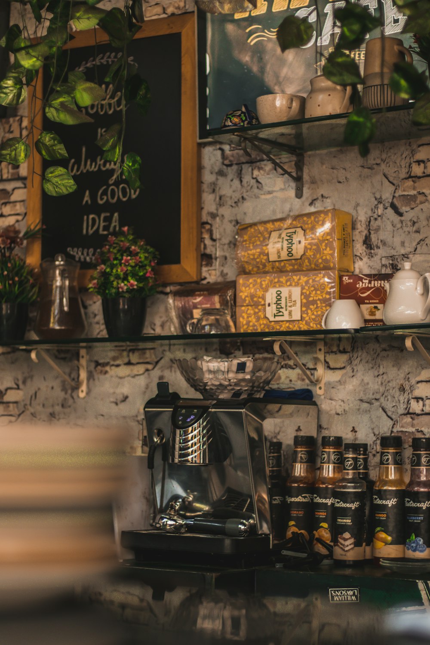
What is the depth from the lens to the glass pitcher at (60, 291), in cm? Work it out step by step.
Opposite edges: (59, 253), (59, 339)
True size parallel to the image plane ≈ 27.2 cm
Size in pixels = 339 - 253 = 86 px
Focal length ≈ 800 px
Depth = focal length × true size / size in pixels = 800 × 27.2 / 86 = 253.0 cm
